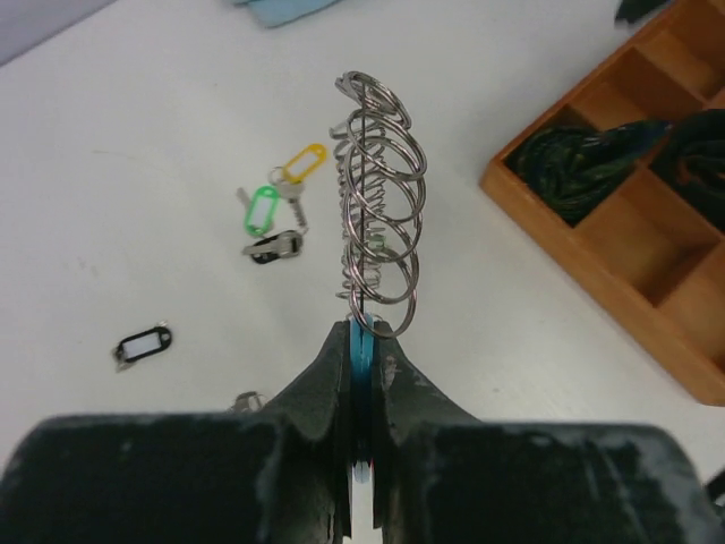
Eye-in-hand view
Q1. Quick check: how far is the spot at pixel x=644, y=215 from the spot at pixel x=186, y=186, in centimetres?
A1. Around 41.8 cm

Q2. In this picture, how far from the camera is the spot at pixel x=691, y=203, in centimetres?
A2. Around 34.6 cm

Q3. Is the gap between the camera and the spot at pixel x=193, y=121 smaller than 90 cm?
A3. Yes

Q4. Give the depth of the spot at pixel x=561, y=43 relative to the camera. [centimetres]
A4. Around 43.9 cm

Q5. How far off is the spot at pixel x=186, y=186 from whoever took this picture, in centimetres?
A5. Around 41.6 cm

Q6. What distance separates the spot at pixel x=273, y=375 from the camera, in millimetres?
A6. Around 372 mm

